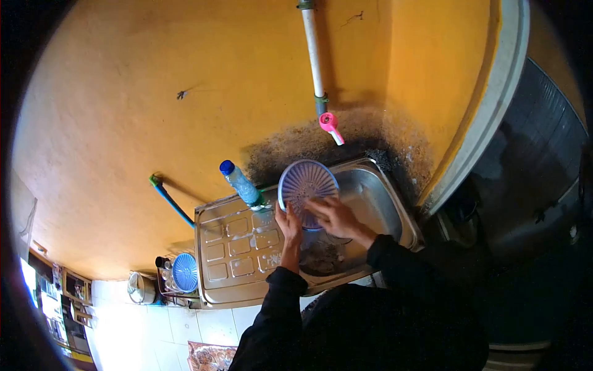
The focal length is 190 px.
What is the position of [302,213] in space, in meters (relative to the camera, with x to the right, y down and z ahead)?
(-0.001, 0.071, 0.520)

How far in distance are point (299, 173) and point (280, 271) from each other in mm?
270

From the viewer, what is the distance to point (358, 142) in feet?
2.06

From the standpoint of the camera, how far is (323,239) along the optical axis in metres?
0.65

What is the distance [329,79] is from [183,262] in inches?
39.33

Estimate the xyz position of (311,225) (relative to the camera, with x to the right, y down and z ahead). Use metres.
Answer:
(0.023, 0.105, 0.522)

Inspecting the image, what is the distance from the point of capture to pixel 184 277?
2.428 feet

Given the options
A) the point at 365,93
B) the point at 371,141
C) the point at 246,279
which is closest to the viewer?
the point at 365,93

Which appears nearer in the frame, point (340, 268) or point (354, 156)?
point (340, 268)

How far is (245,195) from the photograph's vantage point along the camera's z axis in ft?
1.91

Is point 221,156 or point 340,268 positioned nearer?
point 221,156

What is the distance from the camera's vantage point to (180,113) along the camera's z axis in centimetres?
36.0

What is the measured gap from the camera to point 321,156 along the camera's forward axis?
637mm

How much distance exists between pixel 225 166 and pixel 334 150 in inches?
13.93

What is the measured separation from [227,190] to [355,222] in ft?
1.53

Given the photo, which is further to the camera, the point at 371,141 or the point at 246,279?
the point at 371,141

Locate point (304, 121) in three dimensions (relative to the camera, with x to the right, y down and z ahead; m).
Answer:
(0.002, -0.180, 0.502)

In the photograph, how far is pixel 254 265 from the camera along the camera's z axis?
53.9 centimetres

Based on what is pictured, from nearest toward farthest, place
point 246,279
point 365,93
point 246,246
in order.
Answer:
point 365,93 → point 246,279 → point 246,246

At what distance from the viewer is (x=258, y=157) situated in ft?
1.86

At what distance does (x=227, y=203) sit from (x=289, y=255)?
15.57 inches

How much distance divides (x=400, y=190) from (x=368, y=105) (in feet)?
0.95

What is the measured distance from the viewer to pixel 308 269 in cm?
57.6
